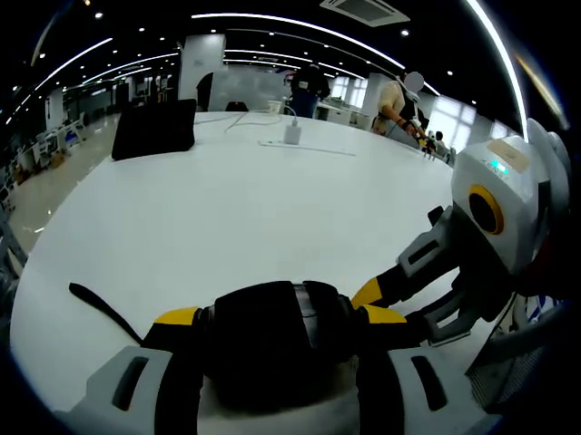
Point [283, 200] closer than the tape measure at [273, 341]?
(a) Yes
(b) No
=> (b) No
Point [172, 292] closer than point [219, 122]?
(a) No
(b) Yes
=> (b) Yes
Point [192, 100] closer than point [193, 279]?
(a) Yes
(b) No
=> (b) No
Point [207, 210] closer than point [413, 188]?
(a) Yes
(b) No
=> (a) Yes
